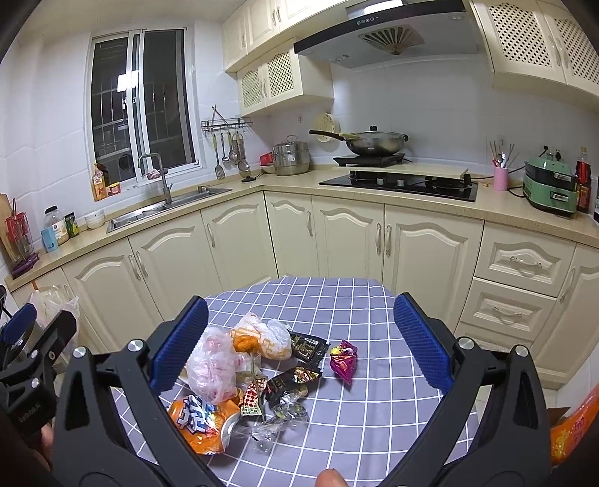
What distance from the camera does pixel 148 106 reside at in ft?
4.280

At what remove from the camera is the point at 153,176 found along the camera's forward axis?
1.285 meters

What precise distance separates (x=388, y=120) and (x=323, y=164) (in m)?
0.648

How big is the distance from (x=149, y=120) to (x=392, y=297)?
1.925 metres

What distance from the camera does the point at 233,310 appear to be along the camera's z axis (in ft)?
1.486

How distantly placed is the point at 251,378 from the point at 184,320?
0.252 metres

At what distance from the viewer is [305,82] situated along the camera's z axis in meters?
1.256

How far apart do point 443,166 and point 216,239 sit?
4.313 feet

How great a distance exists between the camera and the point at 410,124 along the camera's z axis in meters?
1.159

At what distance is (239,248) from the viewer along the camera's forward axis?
139.2 cm

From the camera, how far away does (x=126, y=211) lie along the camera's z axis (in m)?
1.292

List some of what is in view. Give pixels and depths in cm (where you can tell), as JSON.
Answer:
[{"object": "orange snack bag", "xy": [202, 416], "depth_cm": 20.9}, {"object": "orange-and-white bag", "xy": [262, 337], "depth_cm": 31.4}, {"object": "clear pinkish plastic bag", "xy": [210, 363]}, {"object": "round table", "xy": [359, 412], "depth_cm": 21.8}, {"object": "magenta wrapper", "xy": [343, 360], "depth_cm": 27.3}, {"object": "orange package", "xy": [573, 427]}]

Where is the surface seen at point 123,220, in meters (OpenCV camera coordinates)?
(-1.081, -0.066, 1.099)

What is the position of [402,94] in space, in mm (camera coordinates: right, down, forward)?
(610, -826, 1113)

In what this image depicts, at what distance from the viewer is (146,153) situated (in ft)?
4.603

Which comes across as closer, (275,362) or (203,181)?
(275,362)

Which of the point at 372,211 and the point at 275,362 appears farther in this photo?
the point at 372,211

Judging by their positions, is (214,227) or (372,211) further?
(214,227)
